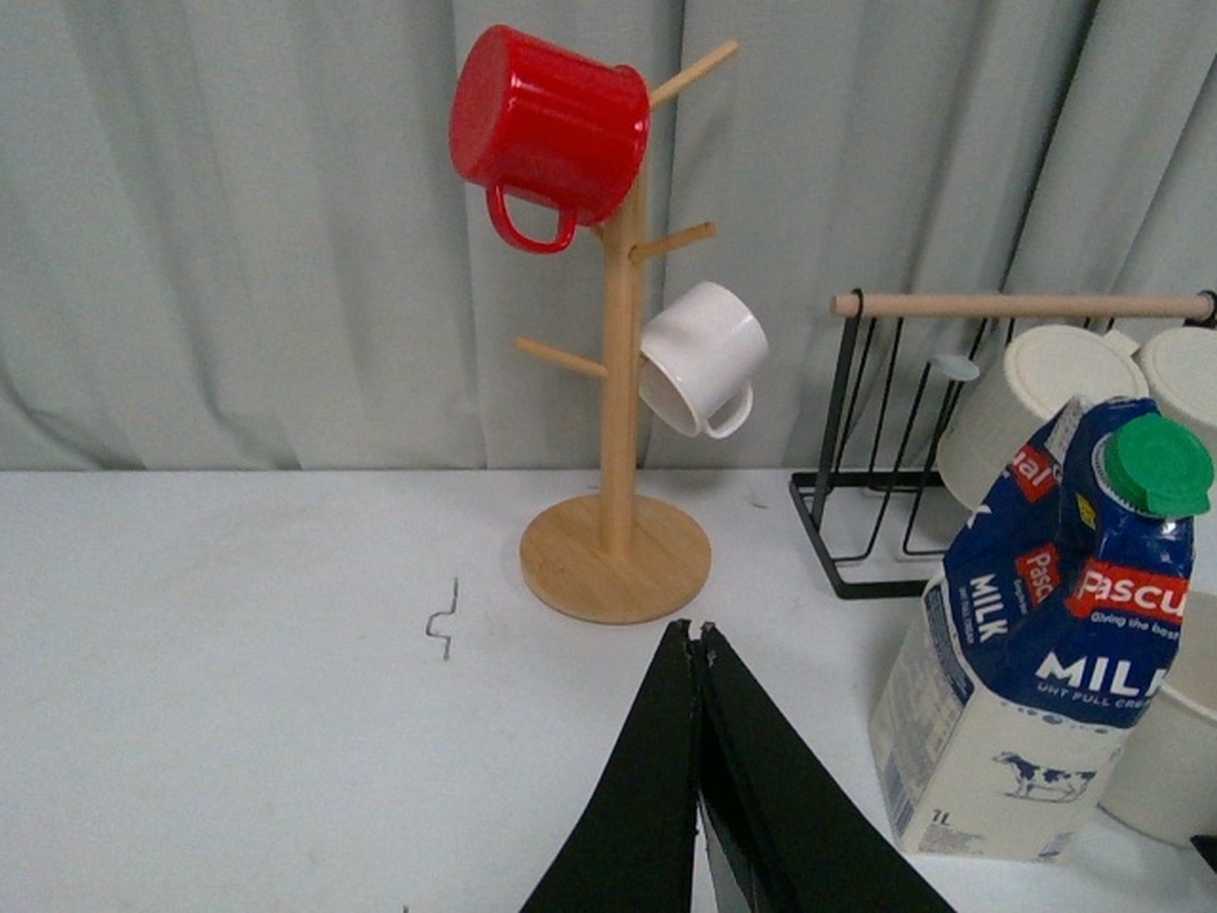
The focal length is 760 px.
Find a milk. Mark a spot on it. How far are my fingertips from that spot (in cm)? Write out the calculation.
Where the fingertips would meet: at (675, 628), depth ~ 10.2 cm
Milk: at (1037, 638), depth ~ 25.3 cm
Ahead = object depth - fingertip depth = 25.3 - 10.2 = 15.1 cm
Right of the fingertips ~ 13.5 cm
Down from the fingertips ~ 3.6 cm
Distance = sqrt(ahead**2 + right**2 + down**2) = sqrt(15.1**2 + 13.5**2 + 3.6**2) = 20.6 cm
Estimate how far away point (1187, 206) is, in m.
0.472
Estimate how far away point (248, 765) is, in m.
0.369
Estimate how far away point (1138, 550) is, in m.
0.234
